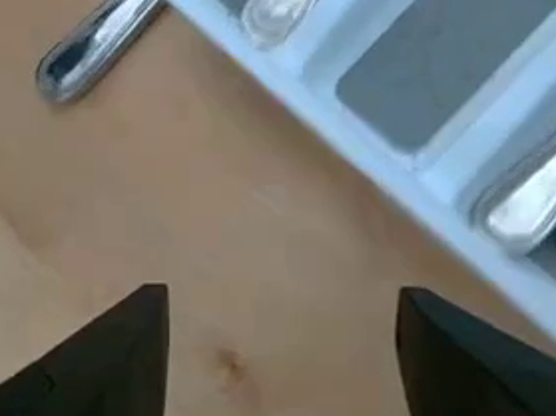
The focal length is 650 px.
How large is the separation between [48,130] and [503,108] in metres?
0.151

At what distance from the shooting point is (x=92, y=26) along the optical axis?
0.226 metres

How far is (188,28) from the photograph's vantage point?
224 millimetres

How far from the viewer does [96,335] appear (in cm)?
8.1

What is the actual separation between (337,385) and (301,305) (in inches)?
1.01

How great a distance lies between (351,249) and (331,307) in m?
0.019

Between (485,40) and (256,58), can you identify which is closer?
(256,58)

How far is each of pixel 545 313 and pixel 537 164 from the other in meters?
0.053

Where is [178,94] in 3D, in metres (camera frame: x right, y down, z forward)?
(-0.035, -0.039, 0.220)

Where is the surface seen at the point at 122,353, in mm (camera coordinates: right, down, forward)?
(-19, 17, 75)

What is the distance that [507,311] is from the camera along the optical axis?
19.1cm

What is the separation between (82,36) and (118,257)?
0.267 feet

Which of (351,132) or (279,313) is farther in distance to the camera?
(279,313)

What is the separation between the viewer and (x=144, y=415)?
3.35 inches

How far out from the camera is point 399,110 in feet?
0.663

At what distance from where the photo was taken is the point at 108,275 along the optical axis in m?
0.212

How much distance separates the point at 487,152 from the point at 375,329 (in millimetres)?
60

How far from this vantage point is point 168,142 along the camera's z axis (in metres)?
0.217

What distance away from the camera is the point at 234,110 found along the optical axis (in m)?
0.216

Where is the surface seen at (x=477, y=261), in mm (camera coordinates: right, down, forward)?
(46, 12, 153)
